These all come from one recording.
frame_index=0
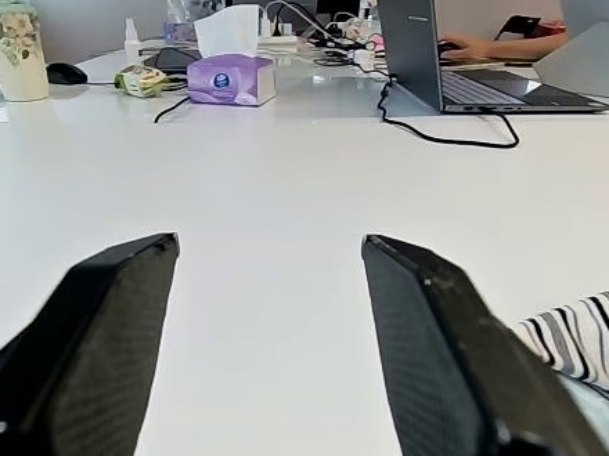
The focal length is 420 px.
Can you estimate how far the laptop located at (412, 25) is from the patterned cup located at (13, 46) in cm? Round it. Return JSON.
{"answer_cm": 58}

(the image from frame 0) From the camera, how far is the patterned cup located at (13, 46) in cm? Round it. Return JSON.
{"answer_cm": 59}

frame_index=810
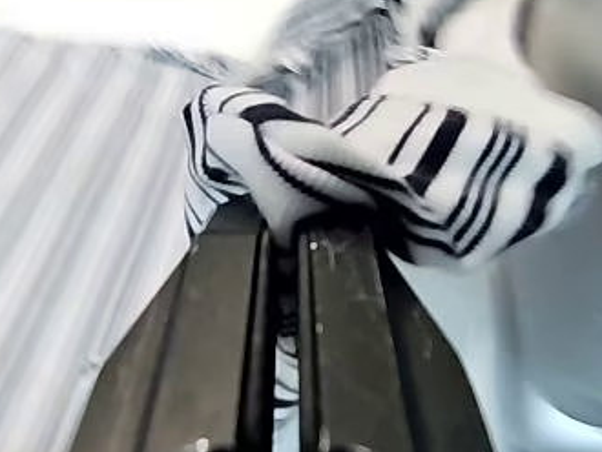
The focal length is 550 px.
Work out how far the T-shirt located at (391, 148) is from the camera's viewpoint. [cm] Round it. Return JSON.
{"answer_cm": 8}

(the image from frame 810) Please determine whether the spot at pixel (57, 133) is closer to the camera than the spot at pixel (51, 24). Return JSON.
{"answer": true}

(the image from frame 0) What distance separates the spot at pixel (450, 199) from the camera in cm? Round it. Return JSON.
{"answer_cm": 36}

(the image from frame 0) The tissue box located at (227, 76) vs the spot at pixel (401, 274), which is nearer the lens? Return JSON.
{"answer": "spot at pixel (401, 274)"}

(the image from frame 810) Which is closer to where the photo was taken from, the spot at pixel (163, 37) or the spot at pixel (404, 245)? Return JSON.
{"answer": "spot at pixel (404, 245)"}

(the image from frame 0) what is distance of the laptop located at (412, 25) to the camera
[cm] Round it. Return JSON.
{"answer_cm": 61}

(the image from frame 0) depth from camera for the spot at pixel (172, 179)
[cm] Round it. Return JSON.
{"answer_cm": 39}

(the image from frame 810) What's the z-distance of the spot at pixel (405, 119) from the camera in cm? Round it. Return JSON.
{"answer_cm": 8}

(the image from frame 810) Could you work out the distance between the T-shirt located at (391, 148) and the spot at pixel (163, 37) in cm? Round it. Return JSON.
{"answer_cm": 37}

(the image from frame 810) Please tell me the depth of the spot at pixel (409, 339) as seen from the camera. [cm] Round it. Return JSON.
{"answer_cm": 6}

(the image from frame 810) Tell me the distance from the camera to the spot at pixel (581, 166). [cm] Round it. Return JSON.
{"answer_cm": 8}

